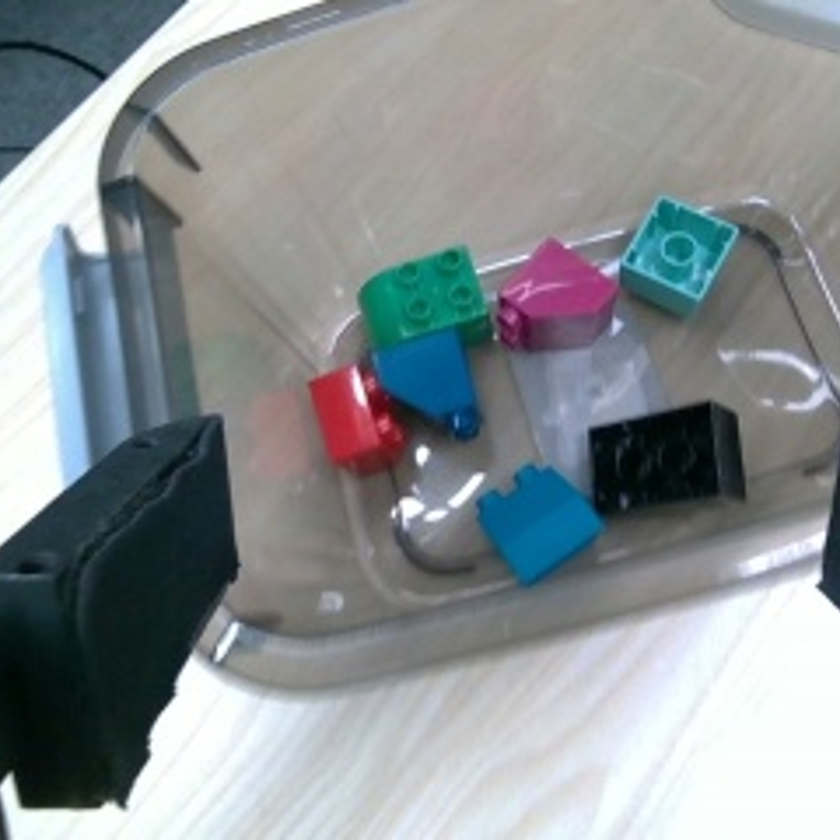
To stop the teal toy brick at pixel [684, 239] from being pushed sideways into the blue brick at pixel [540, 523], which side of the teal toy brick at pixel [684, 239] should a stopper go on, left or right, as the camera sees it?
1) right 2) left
2) left
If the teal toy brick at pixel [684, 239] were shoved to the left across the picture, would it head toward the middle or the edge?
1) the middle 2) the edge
1) the middle
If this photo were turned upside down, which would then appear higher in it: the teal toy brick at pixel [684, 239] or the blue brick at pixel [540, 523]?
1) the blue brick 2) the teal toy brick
1) the blue brick
